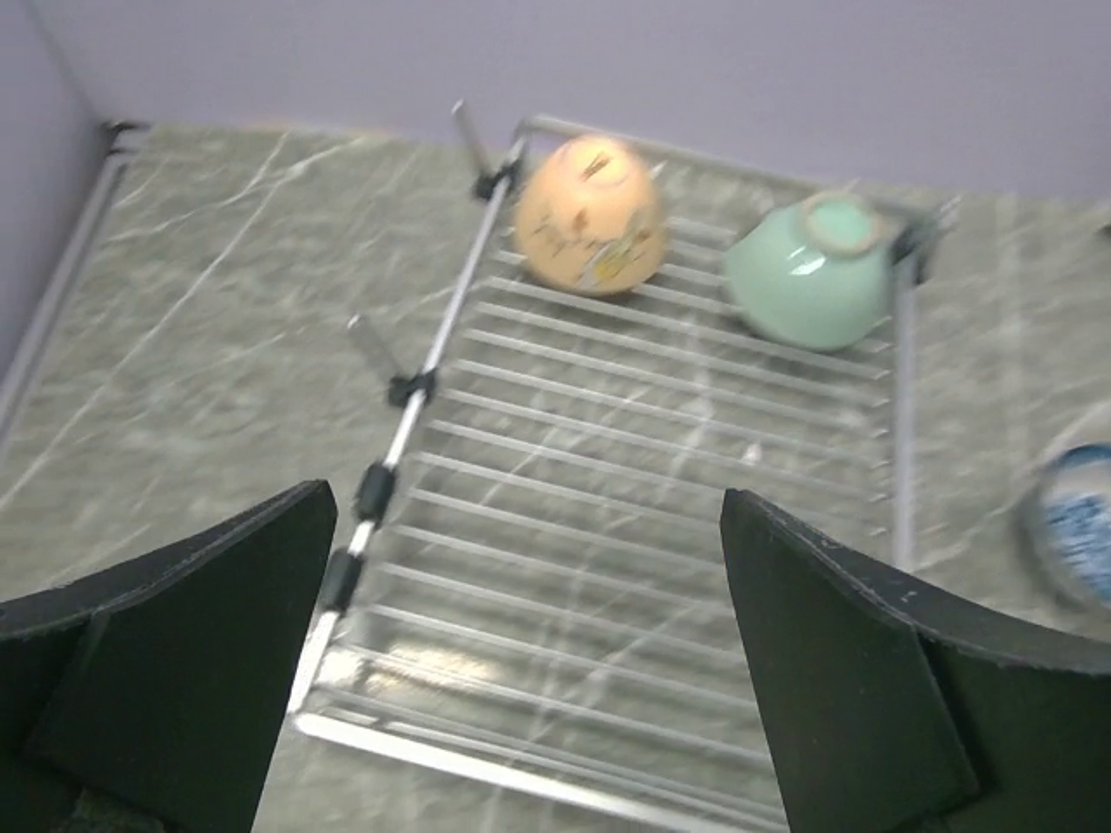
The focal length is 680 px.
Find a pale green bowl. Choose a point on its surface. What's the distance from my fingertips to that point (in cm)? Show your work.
Where the fingertips would meet: at (526, 501), depth ~ 14.9 cm
Pale green bowl: at (808, 278), depth ~ 44.3 cm
Forward = object depth - fingertip depth = 44.3 - 14.9 = 29.4 cm
Right of the fingertips ~ 17.3 cm
Down from the fingertips ~ -11.1 cm
Total distance = sqrt(forward**2 + right**2 + down**2) = sqrt(29.4**2 + 17.3**2 + (-11.1)**2) = 35.9 cm
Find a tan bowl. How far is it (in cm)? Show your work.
Pixel: (587, 224)
Edges: (590, 136), (590, 294)
Size in the image = 294 - 136 = 158 px
Real size ~ 10.5 cm
Distance = focal length * real size / size in the image = 680 * 10.5 / 158 = 45.2 cm
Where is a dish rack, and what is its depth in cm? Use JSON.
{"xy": [530, 637], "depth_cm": 41.2}
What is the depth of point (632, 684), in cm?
40.4
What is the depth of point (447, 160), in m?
0.589
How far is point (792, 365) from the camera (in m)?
0.518
